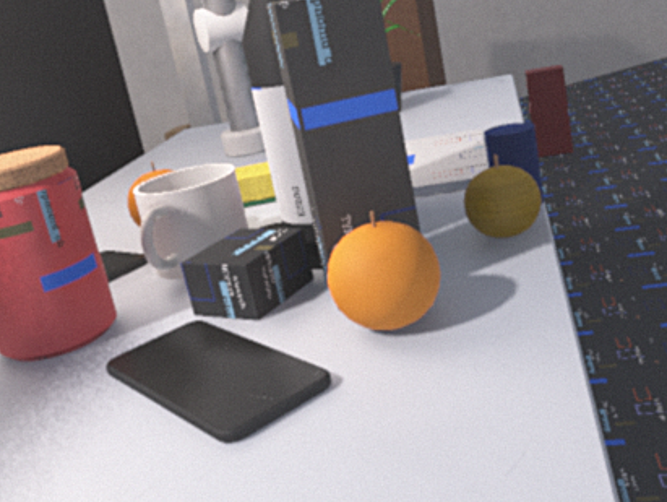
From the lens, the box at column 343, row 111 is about 527 millimetres away.
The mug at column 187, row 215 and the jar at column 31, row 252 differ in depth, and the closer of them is the jar.
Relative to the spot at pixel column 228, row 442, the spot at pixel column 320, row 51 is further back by 82 millimetres.
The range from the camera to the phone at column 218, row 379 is 488 millimetres.
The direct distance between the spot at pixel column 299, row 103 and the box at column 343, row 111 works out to 29 millimetres.
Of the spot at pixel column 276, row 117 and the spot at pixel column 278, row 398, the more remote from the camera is the spot at pixel column 276, row 117.
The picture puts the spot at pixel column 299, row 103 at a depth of 521 millimetres.
